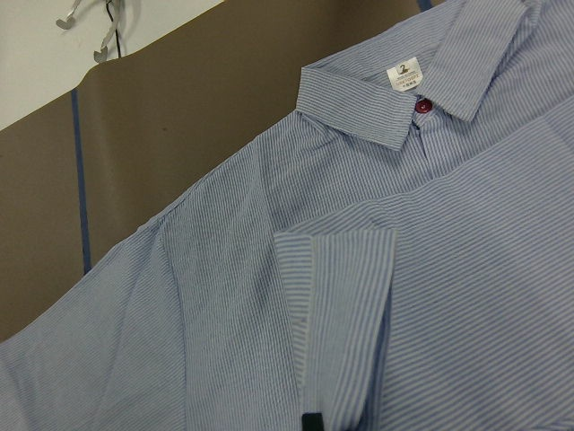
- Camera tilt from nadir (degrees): 26°
